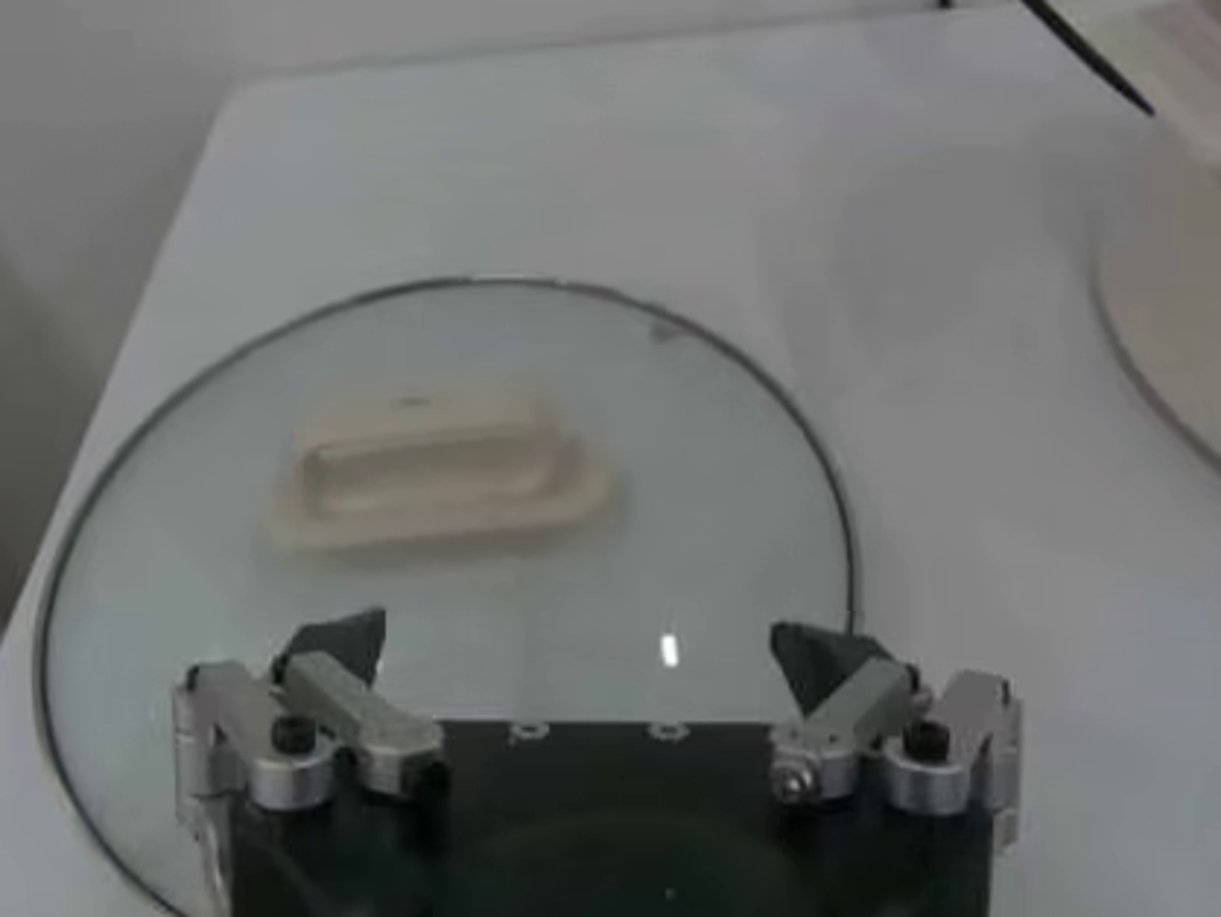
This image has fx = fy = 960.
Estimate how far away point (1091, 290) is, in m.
0.403
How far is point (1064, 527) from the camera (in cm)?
32.8
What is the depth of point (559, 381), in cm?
38.6
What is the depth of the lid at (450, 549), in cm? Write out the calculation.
Real size ≈ 28.4 cm
Edges: (38, 697), (805, 423)
Size in pixels = √((805 − 38)² + (697 − 423)²) = 814 px
Depth = focal length × real size / size in pixels = 960 × 28.4 / 814 = 33.5 cm
